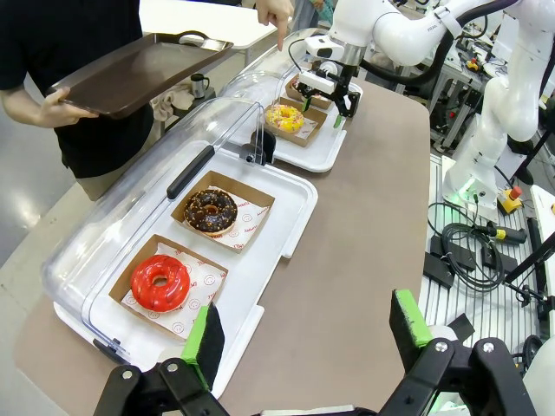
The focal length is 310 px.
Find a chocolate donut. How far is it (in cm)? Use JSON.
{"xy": [211, 210], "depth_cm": 53.6}
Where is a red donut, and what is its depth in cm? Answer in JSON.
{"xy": [165, 298], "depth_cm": 42.1}
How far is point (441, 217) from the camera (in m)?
0.86
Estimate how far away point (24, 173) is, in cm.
164.9
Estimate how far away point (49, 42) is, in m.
0.41
